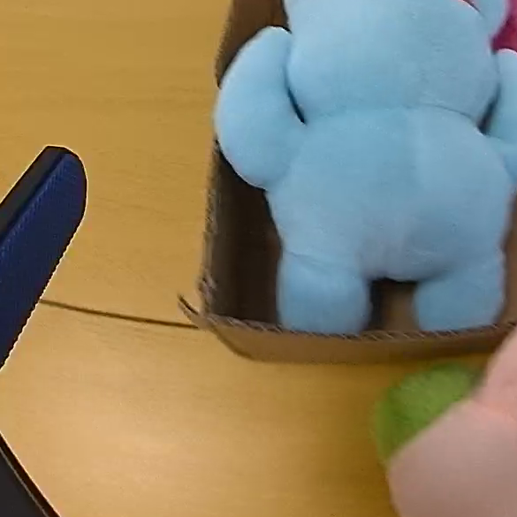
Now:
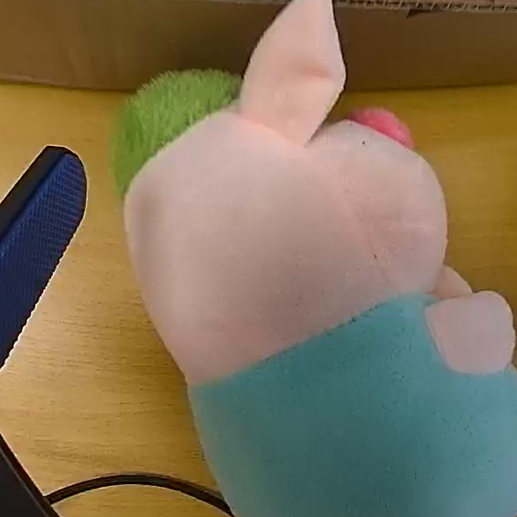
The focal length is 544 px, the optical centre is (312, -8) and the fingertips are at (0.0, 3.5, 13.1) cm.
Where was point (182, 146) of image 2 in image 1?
[441, 430]
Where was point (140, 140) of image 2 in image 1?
[406, 422]
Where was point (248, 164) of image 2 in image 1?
[490, 442]
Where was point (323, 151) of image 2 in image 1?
out of view
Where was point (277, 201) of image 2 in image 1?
[512, 465]
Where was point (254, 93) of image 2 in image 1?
[490, 390]
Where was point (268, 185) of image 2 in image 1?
[502, 451]
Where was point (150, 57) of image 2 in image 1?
[403, 353]
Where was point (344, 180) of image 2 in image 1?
out of view
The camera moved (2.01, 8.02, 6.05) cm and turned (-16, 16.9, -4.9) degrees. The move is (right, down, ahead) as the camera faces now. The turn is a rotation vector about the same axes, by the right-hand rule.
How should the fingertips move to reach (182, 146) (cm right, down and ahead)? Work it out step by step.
In image 1: (441, 430)
Lens distortion: too large to triangulate
Depth by eye: about 14.7 cm
Right of the camera: about -3.7 cm
Down from the camera: about 4.4 cm
Offset = (right, down, depth) - fingertips = (-3.7, 4.4, 14.7) - (0.0, 3.5, 13.1) = (-3.7, 0.9, 1.6) cm
If I closed now, would that point be between the fingertips? maybe
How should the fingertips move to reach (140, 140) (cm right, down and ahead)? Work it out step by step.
In image 1: (406, 422)
Lens distortion: too large to triangulate
Depth by eye: about 15.4 cm
Right of the camera: about -5.2 cm
Down from the camera: about 4.4 cm
Offset = (right, down, depth) - fingertips = (-5.2, 4.4, 15.4) - (0.0, 3.5, 13.1) = (-5.2, 0.9, 2.3) cm
If I closed now, would that point be between the fingertips? no
